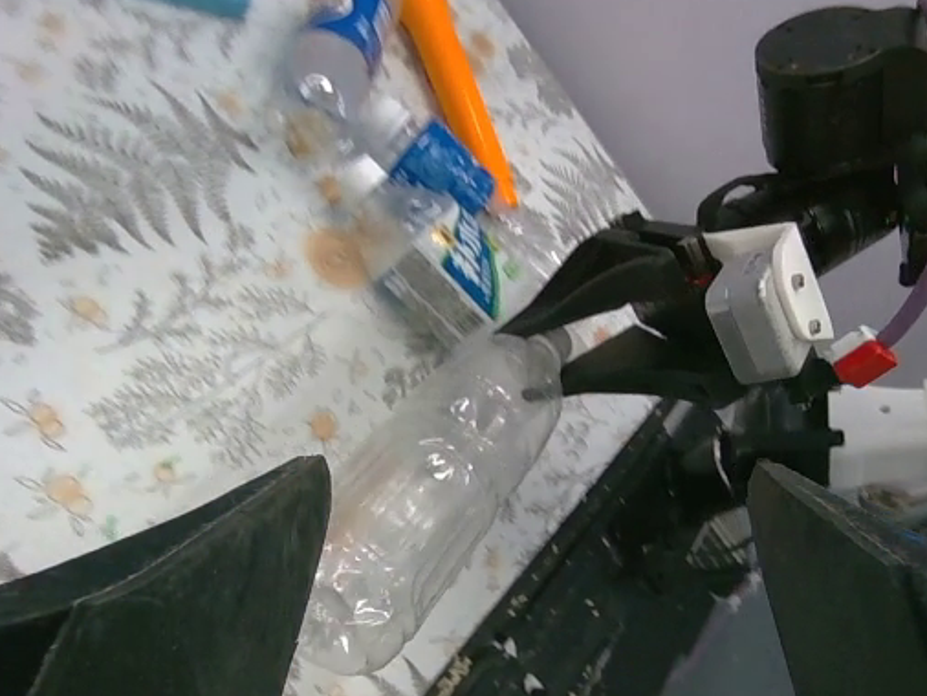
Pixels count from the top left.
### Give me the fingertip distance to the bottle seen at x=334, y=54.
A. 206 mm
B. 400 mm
B

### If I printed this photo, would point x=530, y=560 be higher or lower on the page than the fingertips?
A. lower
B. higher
A

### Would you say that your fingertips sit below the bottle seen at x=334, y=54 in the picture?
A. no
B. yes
B

